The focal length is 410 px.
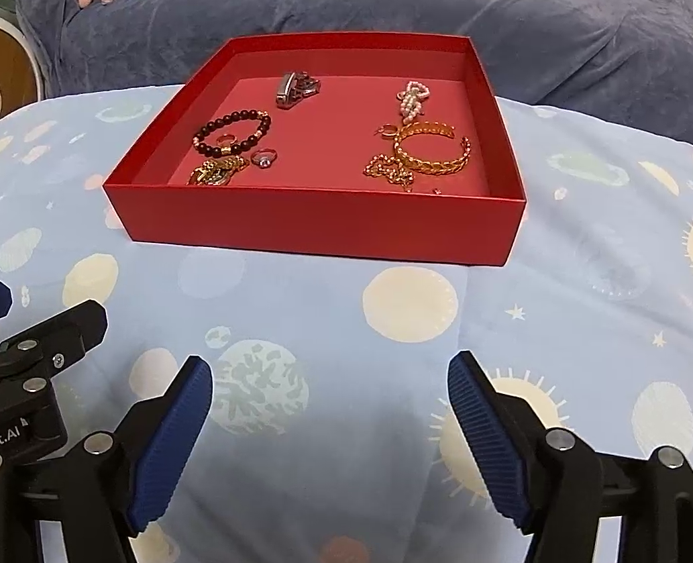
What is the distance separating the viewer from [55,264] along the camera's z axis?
24.3 centimetres

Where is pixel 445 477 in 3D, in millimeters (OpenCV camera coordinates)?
(43, 85, 161)

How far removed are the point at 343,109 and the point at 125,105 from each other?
25.3 cm

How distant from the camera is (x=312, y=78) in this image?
362 mm

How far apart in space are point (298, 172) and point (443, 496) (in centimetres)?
23.0

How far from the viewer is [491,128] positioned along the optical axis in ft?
0.851

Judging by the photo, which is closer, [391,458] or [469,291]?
[391,458]

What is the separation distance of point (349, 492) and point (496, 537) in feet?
0.218

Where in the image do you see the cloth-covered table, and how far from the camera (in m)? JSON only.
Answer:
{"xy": [628, 317], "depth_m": 0.199}

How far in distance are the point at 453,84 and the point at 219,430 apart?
35.9 cm

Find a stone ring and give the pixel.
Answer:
[264,158]

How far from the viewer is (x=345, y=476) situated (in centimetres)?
16.4

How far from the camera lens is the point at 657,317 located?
0.195 metres

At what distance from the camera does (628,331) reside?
19.4 cm

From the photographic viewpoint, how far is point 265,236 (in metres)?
0.231

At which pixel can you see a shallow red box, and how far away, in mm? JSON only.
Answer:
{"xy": [319, 222], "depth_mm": 216}

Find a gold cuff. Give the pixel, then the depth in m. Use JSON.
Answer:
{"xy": [433, 151], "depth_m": 0.294}

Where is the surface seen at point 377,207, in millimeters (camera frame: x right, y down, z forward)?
(15, -37, 202)

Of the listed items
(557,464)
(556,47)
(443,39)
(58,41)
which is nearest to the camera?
(557,464)

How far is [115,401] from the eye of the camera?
18.4cm

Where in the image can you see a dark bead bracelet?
[232,133]

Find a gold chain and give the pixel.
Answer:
[386, 168]

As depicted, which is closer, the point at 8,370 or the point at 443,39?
the point at 8,370
